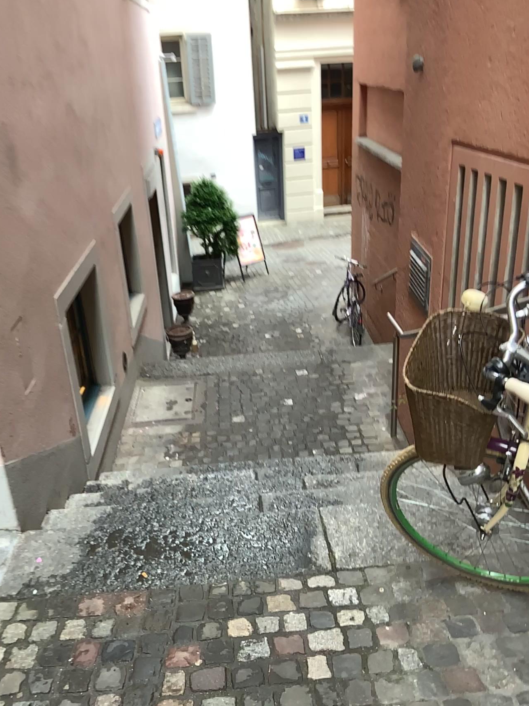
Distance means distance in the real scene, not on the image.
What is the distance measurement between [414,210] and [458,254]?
982 mm

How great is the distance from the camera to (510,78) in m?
2.70

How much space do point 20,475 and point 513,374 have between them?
204 centimetres

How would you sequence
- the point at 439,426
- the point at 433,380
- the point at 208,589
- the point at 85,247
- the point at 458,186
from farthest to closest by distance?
the point at 85,247
the point at 458,186
the point at 208,589
the point at 433,380
the point at 439,426

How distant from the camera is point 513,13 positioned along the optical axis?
260 cm

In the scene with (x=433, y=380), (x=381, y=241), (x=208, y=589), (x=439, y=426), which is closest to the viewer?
(x=439, y=426)

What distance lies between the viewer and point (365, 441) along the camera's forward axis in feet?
15.1

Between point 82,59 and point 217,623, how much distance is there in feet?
12.7

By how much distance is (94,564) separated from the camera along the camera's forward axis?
100 inches

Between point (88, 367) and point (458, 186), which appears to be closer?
point (458, 186)

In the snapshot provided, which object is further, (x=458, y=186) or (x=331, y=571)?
(x=458, y=186)

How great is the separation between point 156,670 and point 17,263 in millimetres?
1802

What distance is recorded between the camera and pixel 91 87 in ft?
15.7

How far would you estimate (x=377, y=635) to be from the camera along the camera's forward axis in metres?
2.12

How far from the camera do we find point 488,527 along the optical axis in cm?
208

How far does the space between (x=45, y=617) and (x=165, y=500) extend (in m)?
0.92

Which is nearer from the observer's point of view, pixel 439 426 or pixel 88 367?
pixel 439 426

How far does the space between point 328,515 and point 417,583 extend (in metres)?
0.56

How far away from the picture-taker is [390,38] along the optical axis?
13.4ft

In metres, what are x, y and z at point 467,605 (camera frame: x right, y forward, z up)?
(0.68, 2.22, -0.84)

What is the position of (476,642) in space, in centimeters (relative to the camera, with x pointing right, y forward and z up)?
(66, 207, -90)

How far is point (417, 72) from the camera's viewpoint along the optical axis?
3.93 metres

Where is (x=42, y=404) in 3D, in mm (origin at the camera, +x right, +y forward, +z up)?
(-1060, 3133, -247)
